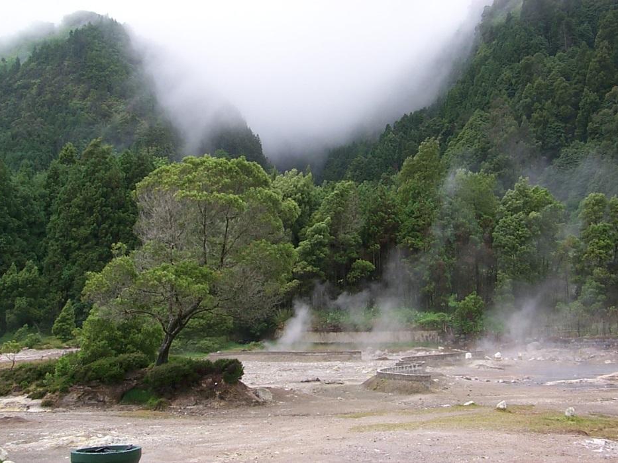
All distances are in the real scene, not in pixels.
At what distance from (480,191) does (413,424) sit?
56117 millimetres

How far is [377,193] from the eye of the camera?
2712 inches

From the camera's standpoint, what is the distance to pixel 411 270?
62.1 meters

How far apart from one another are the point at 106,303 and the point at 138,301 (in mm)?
1378

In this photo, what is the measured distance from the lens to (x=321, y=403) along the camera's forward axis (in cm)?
2452

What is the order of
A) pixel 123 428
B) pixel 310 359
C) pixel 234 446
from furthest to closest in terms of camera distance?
pixel 310 359, pixel 123 428, pixel 234 446

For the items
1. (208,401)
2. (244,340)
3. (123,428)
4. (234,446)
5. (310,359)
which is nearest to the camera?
(234,446)

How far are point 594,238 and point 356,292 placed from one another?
22331 mm

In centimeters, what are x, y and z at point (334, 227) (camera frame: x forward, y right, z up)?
(6444, 254, 37)

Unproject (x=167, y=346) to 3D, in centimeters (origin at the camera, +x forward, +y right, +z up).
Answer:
(2583, -571, -468)

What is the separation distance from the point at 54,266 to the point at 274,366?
31.0m

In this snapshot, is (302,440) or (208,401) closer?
(302,440)

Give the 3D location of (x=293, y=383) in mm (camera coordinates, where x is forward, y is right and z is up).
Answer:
(32154, -801, -7657)

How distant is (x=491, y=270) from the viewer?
2501 inches

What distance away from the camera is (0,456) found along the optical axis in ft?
42.5

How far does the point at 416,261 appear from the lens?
62371 millimetres

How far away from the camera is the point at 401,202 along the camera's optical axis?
230ft

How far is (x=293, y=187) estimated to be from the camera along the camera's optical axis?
70246 mm

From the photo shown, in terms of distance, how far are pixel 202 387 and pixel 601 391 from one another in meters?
16.4

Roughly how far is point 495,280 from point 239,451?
2081 inches

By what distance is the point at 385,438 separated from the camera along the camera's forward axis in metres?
14.6

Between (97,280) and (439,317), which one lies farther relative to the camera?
(439,317)
